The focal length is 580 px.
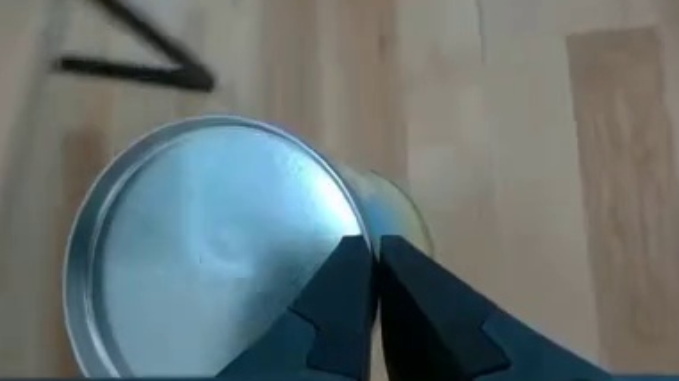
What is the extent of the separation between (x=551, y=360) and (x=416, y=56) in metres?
0.271

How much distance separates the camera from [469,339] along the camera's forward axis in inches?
2.66

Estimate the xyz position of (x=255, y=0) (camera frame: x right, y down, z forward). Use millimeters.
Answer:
(-50, -112, 335)

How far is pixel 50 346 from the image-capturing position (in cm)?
33.0

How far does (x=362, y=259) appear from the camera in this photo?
94 mm

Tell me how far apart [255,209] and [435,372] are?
0.198 ft

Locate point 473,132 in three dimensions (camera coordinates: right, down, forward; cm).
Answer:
(7.1, -3.1, 30.8)

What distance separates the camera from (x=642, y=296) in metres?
0.288

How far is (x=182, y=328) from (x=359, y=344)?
0.068m

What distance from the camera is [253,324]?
12.0cm

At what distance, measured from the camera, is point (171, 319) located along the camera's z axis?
0.124 meters

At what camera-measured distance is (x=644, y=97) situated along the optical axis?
0.977 ft

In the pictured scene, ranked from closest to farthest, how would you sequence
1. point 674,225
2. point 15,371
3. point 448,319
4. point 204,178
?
point 448,319 → point 204,178 → point 674,225 → point 15,371

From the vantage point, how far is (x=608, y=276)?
291mm

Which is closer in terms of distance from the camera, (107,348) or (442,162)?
(107,348)

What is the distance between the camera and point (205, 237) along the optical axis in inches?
4.84

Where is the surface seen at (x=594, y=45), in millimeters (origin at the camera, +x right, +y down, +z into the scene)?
(134, -77, 304)

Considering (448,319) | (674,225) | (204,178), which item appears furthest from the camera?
(674,225)

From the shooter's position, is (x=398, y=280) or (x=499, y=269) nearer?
(x=398, y=280)

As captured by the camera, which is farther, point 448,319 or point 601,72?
point 601,72

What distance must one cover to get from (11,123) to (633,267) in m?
0.280

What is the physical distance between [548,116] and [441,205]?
0.073 meters

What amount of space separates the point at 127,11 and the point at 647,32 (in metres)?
0.257
